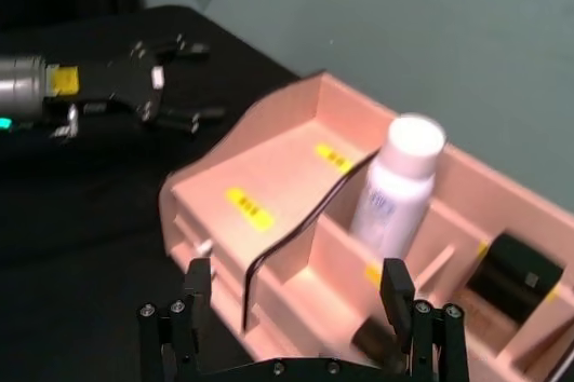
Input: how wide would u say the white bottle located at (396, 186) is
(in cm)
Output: about 4.1 centimetres
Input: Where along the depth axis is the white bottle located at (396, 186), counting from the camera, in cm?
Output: about 26.5 centimetres
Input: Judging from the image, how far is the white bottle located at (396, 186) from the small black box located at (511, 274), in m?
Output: about 0.080 metres
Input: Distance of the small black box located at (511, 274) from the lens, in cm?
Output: about 24.1 centimetres
